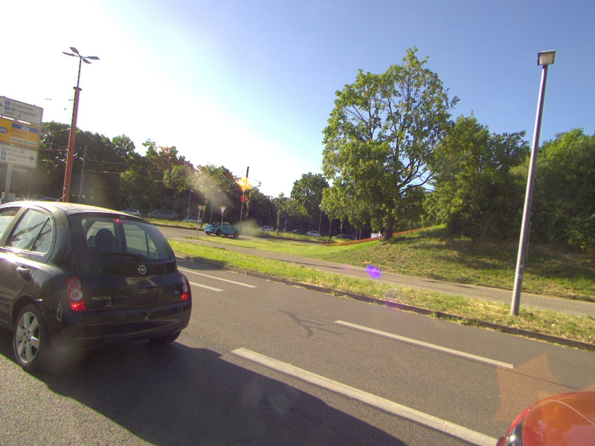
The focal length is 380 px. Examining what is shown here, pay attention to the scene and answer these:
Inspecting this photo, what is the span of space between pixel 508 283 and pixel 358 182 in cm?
964

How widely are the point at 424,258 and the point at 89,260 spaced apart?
18.3m

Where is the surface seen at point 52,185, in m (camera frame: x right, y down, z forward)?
(-40.17, -5.85, 61.99)

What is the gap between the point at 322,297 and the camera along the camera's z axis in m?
9.93

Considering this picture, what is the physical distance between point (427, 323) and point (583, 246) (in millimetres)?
13526

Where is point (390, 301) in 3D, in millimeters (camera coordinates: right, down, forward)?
(2468, 1995, 10024)

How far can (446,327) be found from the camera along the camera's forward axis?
323 inches

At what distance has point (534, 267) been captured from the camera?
54.8 ft

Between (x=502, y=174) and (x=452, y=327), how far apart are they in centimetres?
1468

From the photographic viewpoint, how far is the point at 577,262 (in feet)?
54.4

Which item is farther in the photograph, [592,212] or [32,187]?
[32,187]

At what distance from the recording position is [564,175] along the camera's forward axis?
18.8 meters

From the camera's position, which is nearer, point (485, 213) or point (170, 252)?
point (170, 252)

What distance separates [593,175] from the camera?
64.2 feet

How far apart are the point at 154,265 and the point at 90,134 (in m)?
72.1

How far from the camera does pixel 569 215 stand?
59.3 ft

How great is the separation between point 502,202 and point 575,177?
12.8ft

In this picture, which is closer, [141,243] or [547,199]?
[141,243]

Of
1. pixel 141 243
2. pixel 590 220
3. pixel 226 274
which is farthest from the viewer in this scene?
pixel 590 220

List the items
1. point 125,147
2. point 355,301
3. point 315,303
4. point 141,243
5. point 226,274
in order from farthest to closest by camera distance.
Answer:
point 125,147 → point 226,274 → point 355,301 → point 315,303 → point 141,243

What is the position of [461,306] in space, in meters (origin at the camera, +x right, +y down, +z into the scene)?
(4.34, 2.14, 10.05)

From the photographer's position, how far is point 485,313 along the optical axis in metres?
9.33

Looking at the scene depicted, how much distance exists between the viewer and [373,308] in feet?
30.5
